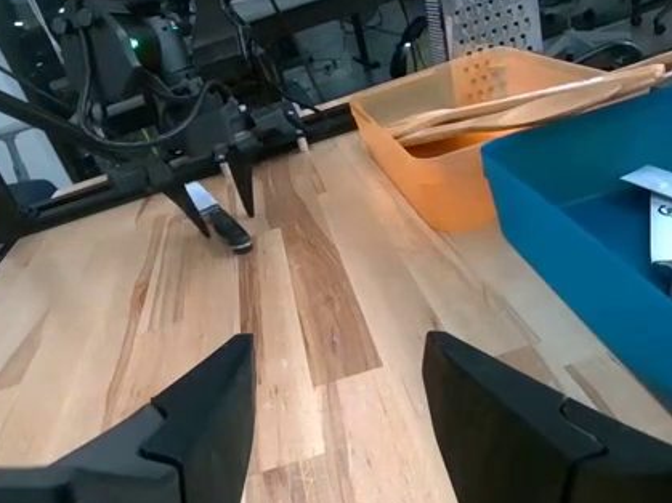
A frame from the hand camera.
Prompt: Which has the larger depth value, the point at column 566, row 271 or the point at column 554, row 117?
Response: the point at column 554, row 117

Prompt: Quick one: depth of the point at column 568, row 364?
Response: 284 mm

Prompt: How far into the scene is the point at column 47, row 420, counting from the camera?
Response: 345 mm

